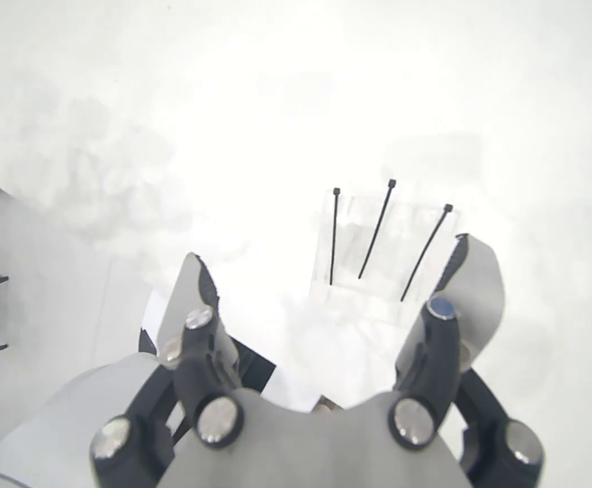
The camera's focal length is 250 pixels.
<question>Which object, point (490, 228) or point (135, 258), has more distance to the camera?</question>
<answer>The farther one is point (135, 258).</answer>
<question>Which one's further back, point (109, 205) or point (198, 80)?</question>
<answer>The more distant is point (109, 205).</answer>
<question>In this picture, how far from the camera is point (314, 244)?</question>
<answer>Approximately 233 millimetres.</answer>
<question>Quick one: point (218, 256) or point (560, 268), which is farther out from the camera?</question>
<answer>That's point (218, 256).</answer>
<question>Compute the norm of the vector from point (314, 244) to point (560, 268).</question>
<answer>It's about 194 millimetres.</answer>
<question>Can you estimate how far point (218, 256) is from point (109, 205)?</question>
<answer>Roughly 155 millimetres.</answer>
